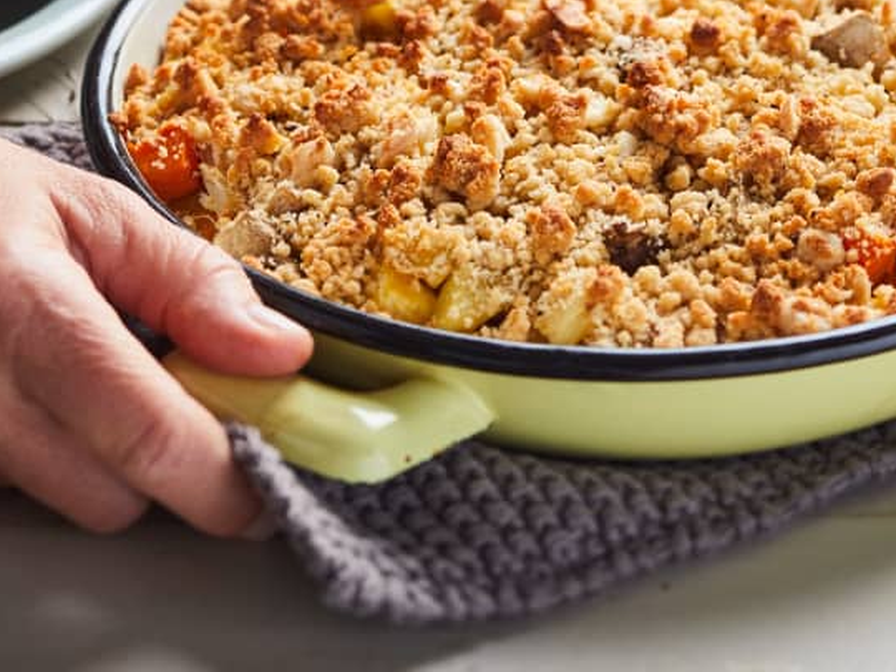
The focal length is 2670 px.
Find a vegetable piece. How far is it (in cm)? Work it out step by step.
Position in the image: (168, 163)
Opposite edges: (156, 133), (183, 196)
Apparent size = sqrt((183 - 156)**2 + (196 - 133)**2) = 69 px
Physical size ~ 1.8 cm
Distance = focal length * physical size / apparent size = 2670 * 1.8 / 69 = 69.7 cm
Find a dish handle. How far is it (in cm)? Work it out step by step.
Position in the image: (342, 418)
Opposite edges: (173, 375), (485, 428)
Apparent size = sqrt((485 - 173)**2 + (428 - 375)**2) = 316 px
Physical size ~ 7.1 cm
Distance = focal length * physical size / apparent size = 2670 * 7.1 / 316 = 60.0 cm
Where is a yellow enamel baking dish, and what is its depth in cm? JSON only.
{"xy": [639, 395], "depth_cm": 60.3}
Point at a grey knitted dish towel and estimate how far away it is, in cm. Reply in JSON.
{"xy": [689, 506], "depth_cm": 61.5}
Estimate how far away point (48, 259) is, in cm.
61.5
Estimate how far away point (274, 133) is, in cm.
68.1
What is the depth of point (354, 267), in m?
0.64
